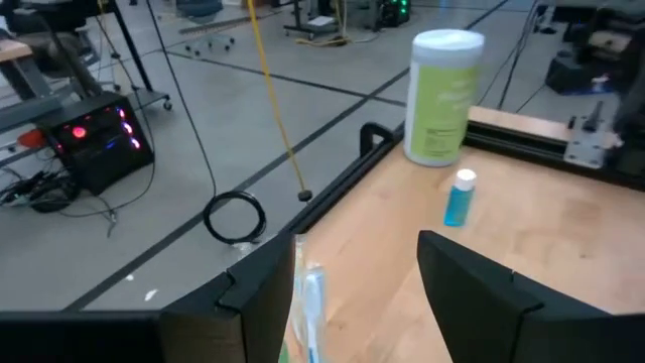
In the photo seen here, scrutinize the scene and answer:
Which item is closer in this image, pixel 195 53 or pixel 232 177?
pixel 232 177

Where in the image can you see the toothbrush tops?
(306, 301)

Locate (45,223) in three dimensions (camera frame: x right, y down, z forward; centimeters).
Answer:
(-161.7, 22.5, 187.1)

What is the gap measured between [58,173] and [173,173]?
731 millimetres

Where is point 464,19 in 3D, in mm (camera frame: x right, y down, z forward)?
(1848, -2191, 4308)

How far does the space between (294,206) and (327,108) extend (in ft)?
3.900

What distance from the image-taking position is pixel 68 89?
2214 mm

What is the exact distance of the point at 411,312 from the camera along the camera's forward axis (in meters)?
0.380

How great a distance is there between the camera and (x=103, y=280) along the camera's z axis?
1.518m

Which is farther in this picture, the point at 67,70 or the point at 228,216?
the point at 67,70

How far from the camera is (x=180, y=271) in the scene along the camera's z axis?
4.983ft

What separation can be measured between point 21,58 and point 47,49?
0.426 m

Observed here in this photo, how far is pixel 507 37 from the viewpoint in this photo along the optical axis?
12.235 feet

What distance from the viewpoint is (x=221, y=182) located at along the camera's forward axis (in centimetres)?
204.8

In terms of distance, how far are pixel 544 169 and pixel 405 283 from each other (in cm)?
35.1

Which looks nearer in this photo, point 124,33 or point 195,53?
point 124,33

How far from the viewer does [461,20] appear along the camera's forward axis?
14.031 ft

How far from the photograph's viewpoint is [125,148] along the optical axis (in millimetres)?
2151
